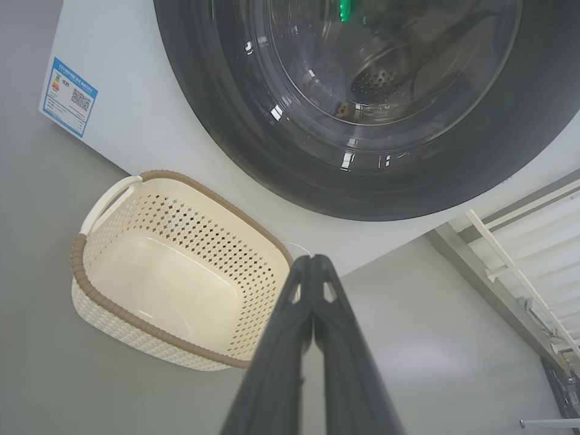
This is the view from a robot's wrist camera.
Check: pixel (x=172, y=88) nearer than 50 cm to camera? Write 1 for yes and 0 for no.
1
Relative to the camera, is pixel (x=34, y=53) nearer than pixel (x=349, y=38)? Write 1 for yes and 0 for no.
0
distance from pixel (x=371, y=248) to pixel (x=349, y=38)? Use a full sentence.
Taking depth into account, pixel (x=371, y=248) and pixel (x=349, y=38) are 33.2 cm apart.
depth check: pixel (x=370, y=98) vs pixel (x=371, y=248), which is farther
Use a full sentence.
Given pixel (x=370, y=98) and pixel (x=371, y=248), the farther one from the lens is pixel (x=371, y=248).
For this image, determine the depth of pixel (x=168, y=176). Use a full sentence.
In this image, the depth of pixel (x=168, y=176) is roughly 43.1 cm.
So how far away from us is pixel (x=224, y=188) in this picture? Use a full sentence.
The camera is separated from pixel (x=224, y=188) by 48.9 cm.
